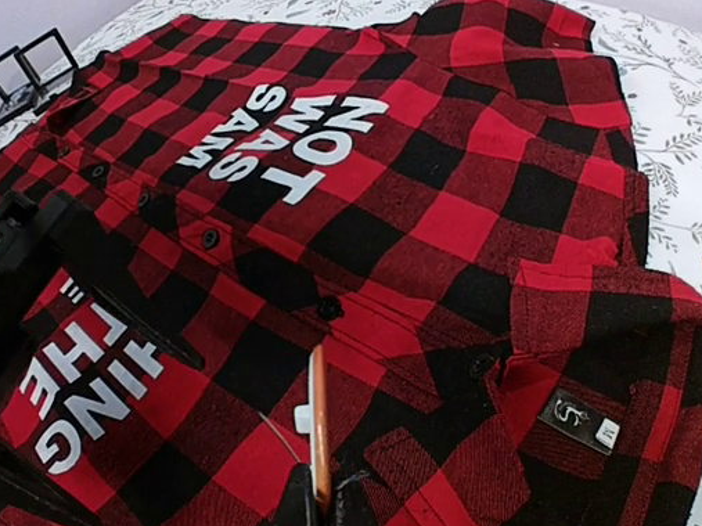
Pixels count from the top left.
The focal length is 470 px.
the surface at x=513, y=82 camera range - 30 cm
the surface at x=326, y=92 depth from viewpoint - 34 cm
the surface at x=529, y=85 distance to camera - 30 cm
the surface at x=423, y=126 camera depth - 29 cm
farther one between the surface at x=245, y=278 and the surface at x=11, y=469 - the surface at x=245, y=278
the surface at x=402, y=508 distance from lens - 16 cm
